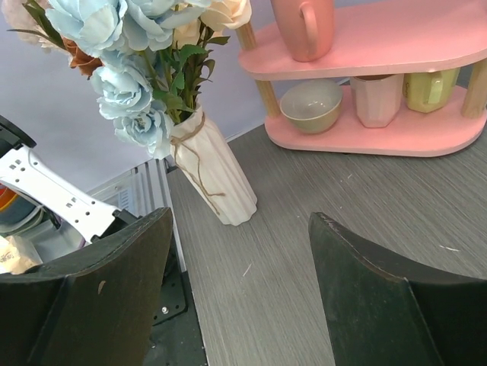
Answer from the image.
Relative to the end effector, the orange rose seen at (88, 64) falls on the left.
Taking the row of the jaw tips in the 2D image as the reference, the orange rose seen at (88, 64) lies above it.
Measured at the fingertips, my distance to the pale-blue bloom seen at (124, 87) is 176mm.
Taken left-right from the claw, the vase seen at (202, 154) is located 56mm left.
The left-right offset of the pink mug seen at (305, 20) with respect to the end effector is 76mm right.
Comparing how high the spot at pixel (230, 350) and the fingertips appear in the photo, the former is lower.
